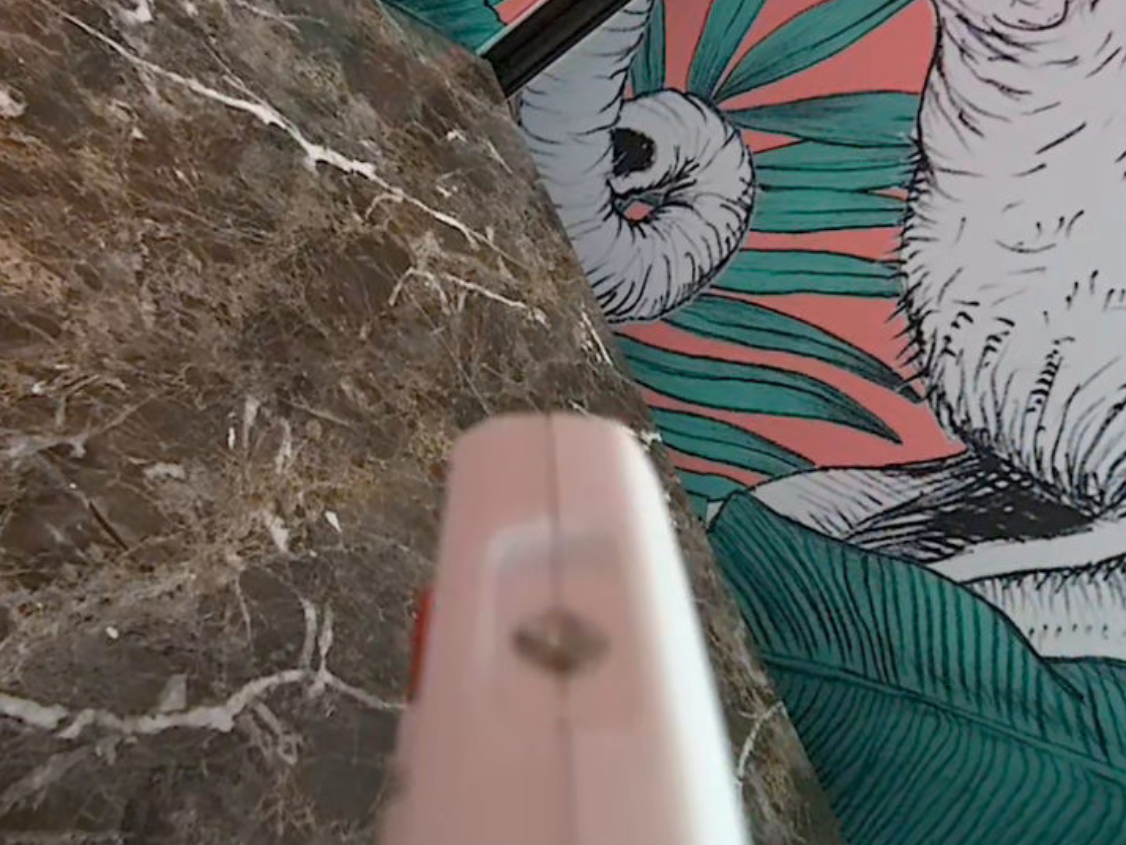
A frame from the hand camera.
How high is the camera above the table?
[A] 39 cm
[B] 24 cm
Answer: [B]
